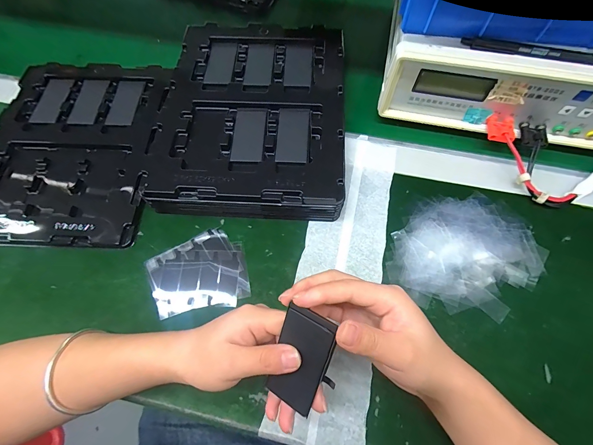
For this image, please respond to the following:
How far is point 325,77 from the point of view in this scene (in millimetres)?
366

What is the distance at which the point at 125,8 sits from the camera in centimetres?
58.0

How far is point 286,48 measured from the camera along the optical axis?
1.293 ft

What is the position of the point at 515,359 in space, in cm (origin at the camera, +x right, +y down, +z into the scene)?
(21.4, 13.3, 28.0)

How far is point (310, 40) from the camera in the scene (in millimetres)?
395

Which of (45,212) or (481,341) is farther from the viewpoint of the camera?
(45,212)

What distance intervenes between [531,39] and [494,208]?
176 millimetres

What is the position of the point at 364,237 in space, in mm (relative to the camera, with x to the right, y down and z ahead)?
(78, 17, 329)

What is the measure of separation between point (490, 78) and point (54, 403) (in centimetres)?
50.0

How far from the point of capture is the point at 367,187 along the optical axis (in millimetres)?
355

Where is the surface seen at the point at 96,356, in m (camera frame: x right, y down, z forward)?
(-0.161, 0.107, 0.231)

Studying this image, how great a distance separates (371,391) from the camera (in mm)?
269

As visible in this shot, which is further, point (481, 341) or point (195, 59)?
point (195, 59)

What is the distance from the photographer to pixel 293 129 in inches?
13.37

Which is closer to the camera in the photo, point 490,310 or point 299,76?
point 490,310

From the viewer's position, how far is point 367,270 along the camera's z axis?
0.314m

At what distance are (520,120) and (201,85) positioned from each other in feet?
1.291

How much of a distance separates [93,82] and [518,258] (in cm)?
59.3

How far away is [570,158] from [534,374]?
0.278 m

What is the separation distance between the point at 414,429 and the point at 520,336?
5.56 inches

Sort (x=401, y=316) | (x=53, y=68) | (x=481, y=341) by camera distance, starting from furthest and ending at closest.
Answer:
(x=53, y=68) > (x=481, y=341) > (x=401, y=316)

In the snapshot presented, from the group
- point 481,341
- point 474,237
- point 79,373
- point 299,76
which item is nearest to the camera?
point 79,373

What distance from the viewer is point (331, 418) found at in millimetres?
261
